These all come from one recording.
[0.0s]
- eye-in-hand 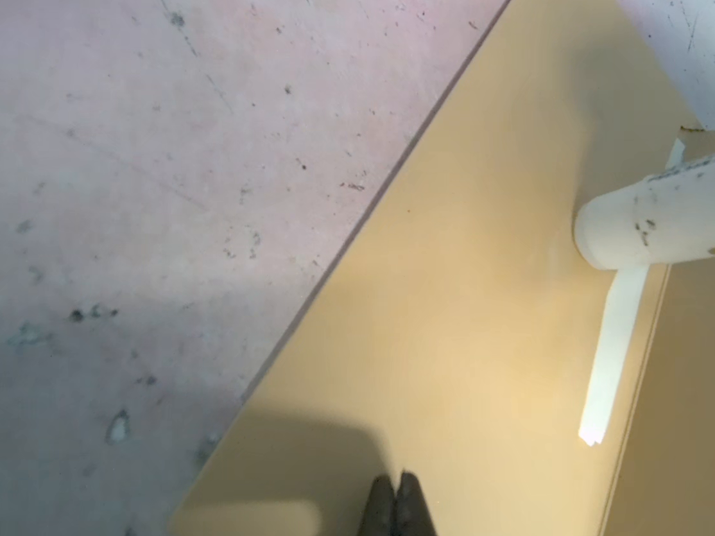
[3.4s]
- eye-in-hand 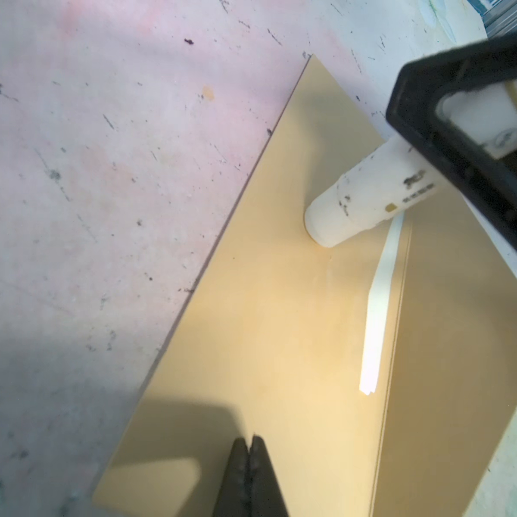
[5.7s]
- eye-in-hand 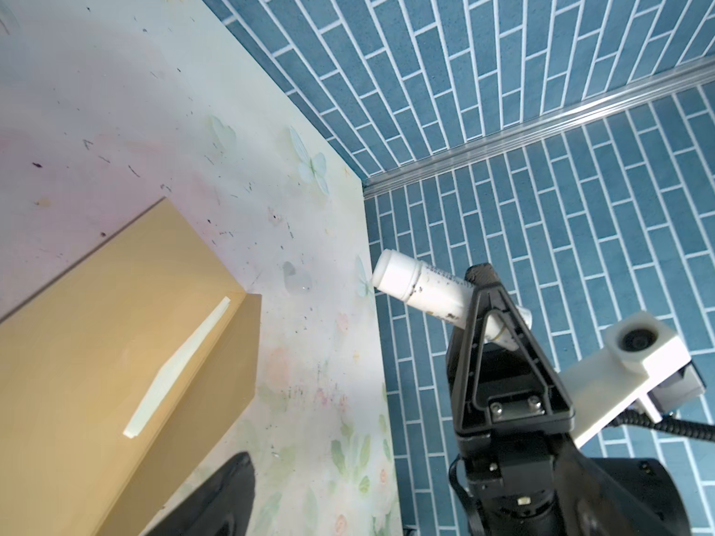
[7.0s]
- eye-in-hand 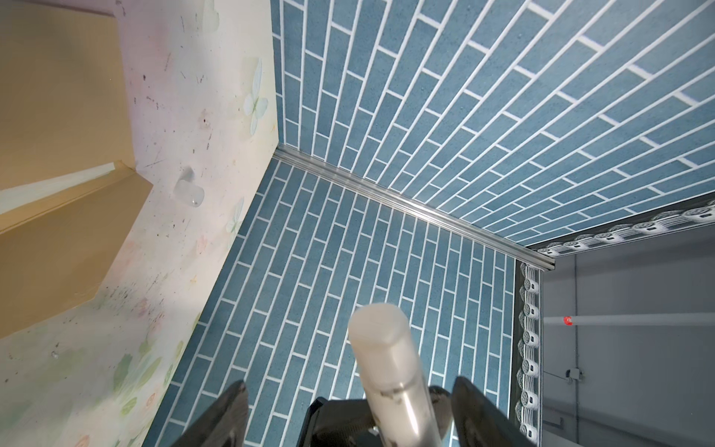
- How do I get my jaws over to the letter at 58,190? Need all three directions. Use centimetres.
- 20.2 cm left, then 4.1 cm up, then 11.5 cm forward
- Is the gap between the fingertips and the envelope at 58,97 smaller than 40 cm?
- Yep
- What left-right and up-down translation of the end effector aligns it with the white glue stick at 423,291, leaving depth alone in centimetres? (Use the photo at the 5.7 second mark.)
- 1.3 cm right, then 0.6 cm up
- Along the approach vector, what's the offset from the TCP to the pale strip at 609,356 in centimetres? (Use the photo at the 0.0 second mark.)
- 5.0 cm
